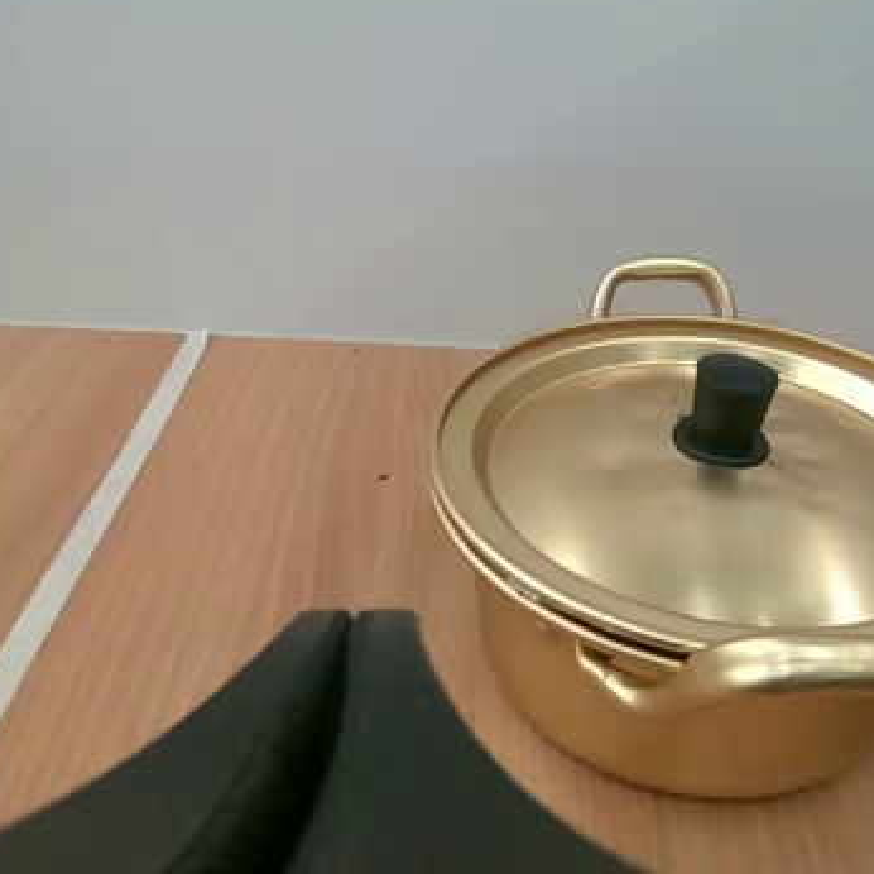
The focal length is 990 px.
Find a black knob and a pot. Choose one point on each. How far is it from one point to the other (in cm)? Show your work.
Black knob: pixel (721, 430), depth ≈ 27.3 cm
Pot: pixel (733, 529), depth ≈ 25.4 cm
Offset across the image ≈ 2.5 cm
Depth offset = 27.3 − 25.4 = 1.9 cm
Distance = √(offset across the image² + depth offset²) = √(2.5² + 1.9²) = 3.1 cm
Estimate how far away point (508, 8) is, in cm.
41.3
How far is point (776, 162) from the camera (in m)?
0.45
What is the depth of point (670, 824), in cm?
26.3
